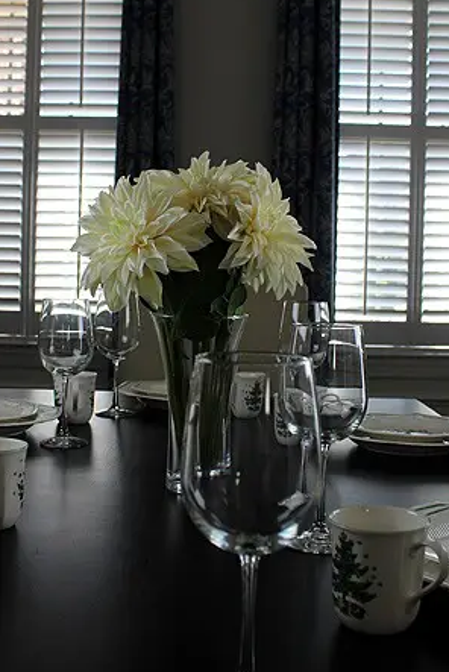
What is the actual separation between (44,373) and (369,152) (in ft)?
5.22

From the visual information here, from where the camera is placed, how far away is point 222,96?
3.68 m

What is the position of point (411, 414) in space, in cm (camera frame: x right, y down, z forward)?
(34, 14, 173)

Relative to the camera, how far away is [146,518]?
3.60 ft

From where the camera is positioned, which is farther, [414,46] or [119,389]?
[414,46]

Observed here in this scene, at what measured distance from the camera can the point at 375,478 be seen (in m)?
1.32

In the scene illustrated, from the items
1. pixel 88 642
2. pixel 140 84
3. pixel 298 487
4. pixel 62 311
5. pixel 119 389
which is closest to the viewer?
pixel 298 487

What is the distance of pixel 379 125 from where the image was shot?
375 cm

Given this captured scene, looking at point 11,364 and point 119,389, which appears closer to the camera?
point 119,389

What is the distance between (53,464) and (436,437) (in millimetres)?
606

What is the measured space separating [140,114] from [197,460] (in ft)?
10.1

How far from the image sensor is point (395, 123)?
3758mm

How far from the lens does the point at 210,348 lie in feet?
3.61

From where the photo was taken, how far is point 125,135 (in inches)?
140

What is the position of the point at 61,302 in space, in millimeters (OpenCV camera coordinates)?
(-270, -55, 1527)

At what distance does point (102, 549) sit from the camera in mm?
967

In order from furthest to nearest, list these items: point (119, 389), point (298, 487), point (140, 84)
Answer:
point (140, 84) > point (119, 389) > point (298, 487)

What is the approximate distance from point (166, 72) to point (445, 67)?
1.14 metres

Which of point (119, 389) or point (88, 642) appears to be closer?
point (88, 642)

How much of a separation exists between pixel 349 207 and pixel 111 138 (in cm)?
101

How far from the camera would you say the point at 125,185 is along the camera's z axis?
1.09 meters

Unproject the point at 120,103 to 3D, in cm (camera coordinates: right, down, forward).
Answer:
(-40, -90, 354)

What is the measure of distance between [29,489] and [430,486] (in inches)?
21.3
